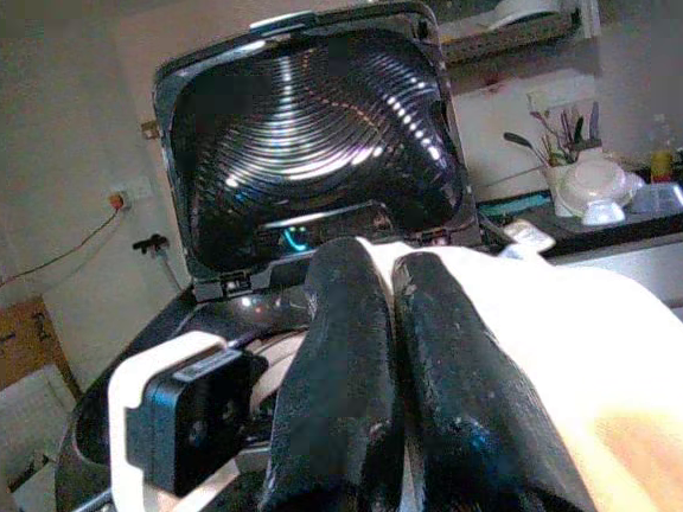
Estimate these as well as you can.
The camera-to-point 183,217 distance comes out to 80.6 centimeters.
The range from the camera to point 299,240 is 78.3 centimeters.
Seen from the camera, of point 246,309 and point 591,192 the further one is point 591,192.
